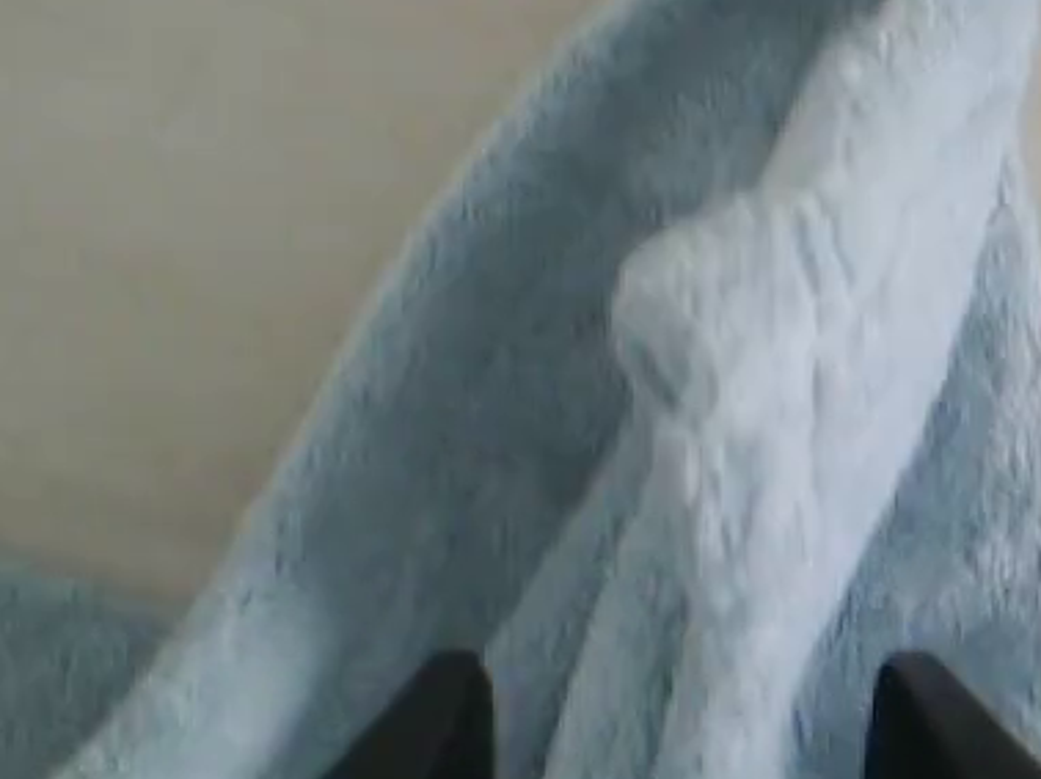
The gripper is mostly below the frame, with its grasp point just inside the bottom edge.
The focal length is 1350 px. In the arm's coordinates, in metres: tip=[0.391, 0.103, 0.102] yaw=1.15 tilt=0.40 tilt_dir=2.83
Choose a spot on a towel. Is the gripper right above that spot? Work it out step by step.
Towel: pixel (601, 411)
Going straight down, the gripper lands at: (702, 673)
Error right in the picture ≈ -0.018 m
Error up in the picture ≈ 0.033 m
Picture right, in the arm's axes = (cos(yaw), sin(yaw)) = (cos(1.15), sin(1.15)) = (0.408, 0.913)
Picture up, in the arm's axes = (-sin(yaw), cos(yaw)) = (-0.913, 0.408)
Move = error right × picture right + error up × picture up = -0.018 × (0.408, 0.913) + 0.033 × (-0.913, 0.408) = (-0.037, -0.003) m
New position = tip + move = (0.391, 0.103) + (-0.037, -0.003) = (0.354, 0.100) m
Length of the move = √((-0.037)² + (-0.003)²) = 0.037 m
Lined up (within 0.02 m)? 0.037 ≥ 0.02, so no
